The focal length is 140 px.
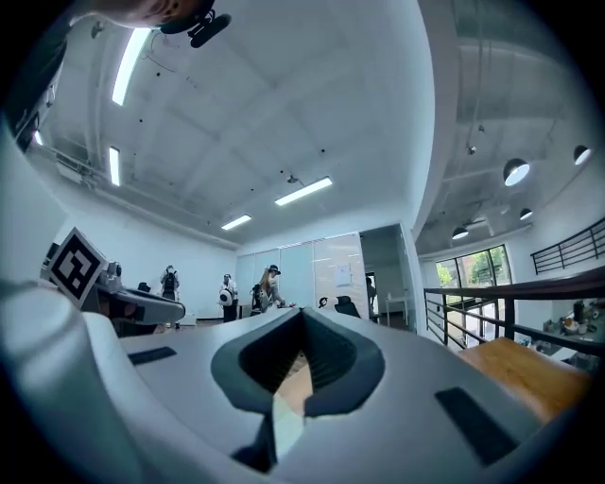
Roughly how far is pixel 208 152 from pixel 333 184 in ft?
9.741

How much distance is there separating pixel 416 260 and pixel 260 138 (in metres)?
3.659

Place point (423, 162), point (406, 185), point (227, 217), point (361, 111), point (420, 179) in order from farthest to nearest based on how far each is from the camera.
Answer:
point (227, 217) > point (406, 185) > point (361, 111) > point (420, 179) > point (423, 162)

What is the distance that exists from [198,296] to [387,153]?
628.2cm

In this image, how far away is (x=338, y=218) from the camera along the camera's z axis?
328.9 cm

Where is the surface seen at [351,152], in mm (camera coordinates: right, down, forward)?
(971, -1726, 2542)

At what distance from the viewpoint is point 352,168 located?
2917 mm

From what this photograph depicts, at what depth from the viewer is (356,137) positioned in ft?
7.294

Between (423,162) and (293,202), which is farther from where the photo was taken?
(293,202)

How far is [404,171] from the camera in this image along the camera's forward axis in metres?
1.971

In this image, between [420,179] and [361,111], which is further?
[361,111]

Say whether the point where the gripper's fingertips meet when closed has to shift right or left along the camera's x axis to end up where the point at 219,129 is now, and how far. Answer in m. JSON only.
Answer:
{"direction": "left", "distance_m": 1.510}

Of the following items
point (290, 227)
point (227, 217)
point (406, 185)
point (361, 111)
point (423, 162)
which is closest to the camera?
point (423, 162)

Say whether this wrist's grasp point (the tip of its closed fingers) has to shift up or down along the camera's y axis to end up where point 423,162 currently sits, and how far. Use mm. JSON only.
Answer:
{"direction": "up", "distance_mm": 839}

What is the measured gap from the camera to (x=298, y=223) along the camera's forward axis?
3884mm

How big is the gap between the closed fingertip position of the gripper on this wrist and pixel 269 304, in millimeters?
2330

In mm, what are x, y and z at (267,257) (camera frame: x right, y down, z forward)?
(-1036, 582, 4085)

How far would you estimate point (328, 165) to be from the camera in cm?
288.4

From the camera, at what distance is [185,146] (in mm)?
2158

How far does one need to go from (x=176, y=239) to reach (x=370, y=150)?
568.6 cm

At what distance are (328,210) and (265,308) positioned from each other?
8.622 feet

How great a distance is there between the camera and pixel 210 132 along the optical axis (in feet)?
6.612

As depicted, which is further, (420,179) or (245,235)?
(245,235)

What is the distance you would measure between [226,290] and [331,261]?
8.129 feet

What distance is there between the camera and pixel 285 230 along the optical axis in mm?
4066

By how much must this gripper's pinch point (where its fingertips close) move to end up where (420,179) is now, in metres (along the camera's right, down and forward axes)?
(1.435, -0.771, 1.264)

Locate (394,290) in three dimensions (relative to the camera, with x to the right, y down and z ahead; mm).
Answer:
(3294, 1905, 4424)
